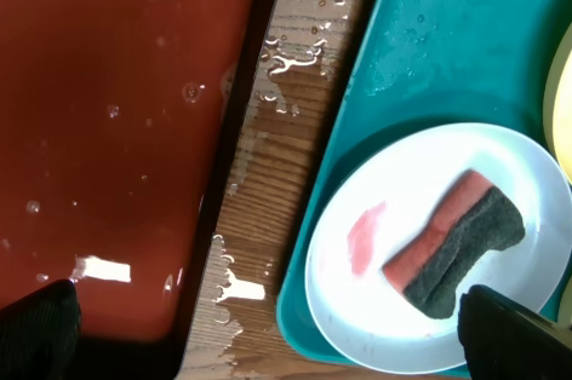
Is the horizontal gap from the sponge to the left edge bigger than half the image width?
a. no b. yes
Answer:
b.
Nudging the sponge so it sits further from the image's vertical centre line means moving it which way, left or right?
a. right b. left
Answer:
a.
